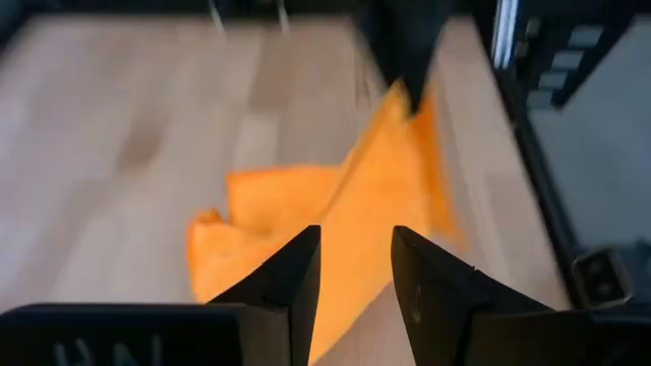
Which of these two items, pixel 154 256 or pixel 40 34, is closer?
pixel 154 256

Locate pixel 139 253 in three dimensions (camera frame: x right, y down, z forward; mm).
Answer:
(-191, 68, 332)

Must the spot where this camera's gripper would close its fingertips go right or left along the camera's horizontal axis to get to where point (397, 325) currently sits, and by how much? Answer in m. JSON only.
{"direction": "right", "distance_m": 0.050}

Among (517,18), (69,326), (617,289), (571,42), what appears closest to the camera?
(69,326)

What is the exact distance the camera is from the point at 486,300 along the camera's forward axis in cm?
6.0

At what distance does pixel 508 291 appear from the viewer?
0.210ft

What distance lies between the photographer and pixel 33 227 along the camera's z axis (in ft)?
1.16

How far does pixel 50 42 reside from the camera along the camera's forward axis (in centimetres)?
54.9

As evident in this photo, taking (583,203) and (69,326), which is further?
(583,203)

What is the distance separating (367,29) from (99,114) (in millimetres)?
444

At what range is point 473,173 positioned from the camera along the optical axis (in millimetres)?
370

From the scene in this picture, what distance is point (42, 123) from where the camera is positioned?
0.44 m

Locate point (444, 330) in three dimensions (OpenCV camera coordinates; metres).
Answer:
(0.027, 0.033, 0.076)

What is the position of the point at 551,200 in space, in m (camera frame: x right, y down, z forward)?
(0.235, 0.015, 0.343)

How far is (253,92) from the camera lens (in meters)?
0.46

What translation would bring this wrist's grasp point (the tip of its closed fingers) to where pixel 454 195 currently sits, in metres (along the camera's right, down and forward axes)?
(0.126, -0.009, 0.245)

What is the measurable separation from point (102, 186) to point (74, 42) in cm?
33.6

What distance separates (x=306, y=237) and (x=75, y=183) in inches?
16.15

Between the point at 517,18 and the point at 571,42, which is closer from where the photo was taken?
the point at 517,18

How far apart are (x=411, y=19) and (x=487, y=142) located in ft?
0.97

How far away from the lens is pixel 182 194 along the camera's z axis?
1.214ft

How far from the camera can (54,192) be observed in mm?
377

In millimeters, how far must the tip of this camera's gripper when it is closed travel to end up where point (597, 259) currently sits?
277

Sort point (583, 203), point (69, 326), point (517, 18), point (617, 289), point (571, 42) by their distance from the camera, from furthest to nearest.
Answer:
point (571, 42)
point (517, 18)
point (583, 203)
point (617, 289)
point (69, 326)

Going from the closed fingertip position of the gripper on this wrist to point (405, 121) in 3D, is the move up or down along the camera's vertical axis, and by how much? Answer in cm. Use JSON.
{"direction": "up", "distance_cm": 5.3}

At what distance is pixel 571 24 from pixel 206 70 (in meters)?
0.59

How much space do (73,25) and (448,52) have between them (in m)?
0.64
